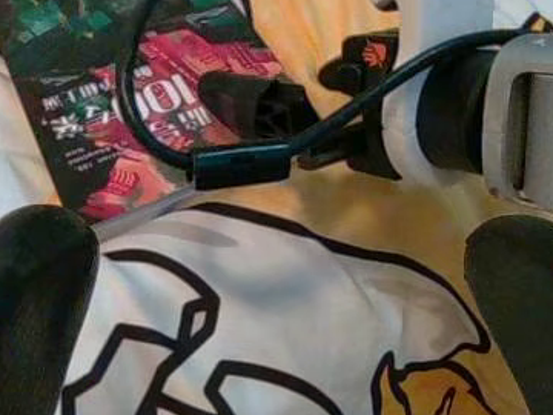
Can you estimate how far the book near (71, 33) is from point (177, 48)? Best guess: 6.5 centimeters.
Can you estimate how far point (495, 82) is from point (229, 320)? Best guess: 14.2 centimeters.
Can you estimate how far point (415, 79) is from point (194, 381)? Best guess: 14.7 centimeters.
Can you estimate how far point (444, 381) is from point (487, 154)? Best guess: 17.6 centimeters.
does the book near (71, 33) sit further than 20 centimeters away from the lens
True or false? True
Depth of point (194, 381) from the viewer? Roughly 25.3 centimeters from the viewpoint.
